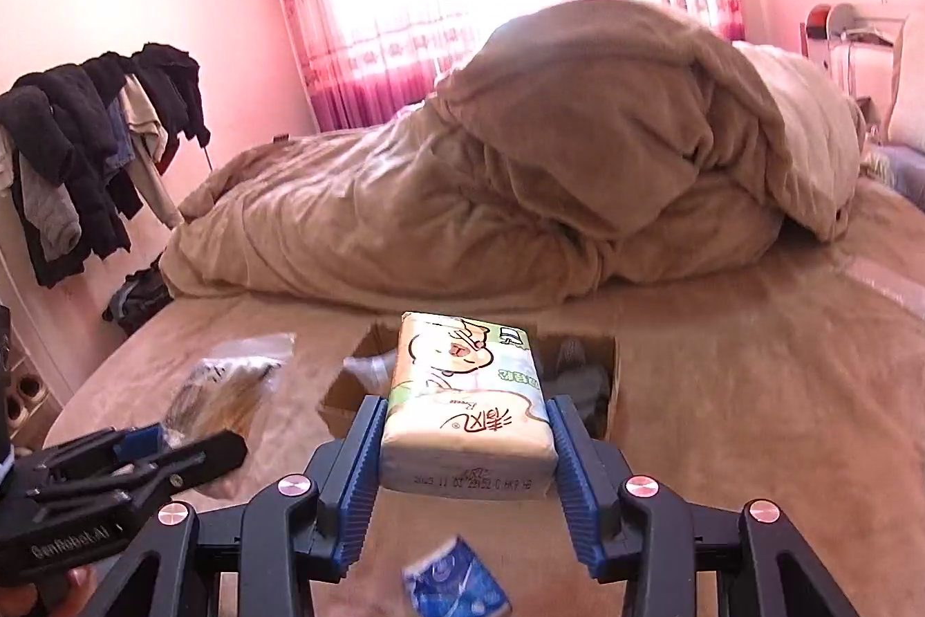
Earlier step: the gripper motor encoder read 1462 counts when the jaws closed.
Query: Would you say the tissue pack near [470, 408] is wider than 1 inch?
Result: yes
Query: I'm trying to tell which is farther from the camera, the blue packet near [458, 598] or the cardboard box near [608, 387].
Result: the cardboard box
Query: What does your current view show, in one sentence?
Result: A gripper with blue-lined jaws holds a small soft pack over a brown-covered bed, with an open cardboard box, a clear plastic bag and a blue packet nearby, and clothes hanging on the left.
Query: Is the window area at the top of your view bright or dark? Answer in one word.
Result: Bright
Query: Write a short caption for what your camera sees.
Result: A gripper holds a cartoon-printed tissue pack above a bed.
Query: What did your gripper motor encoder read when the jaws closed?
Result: 1462 counts
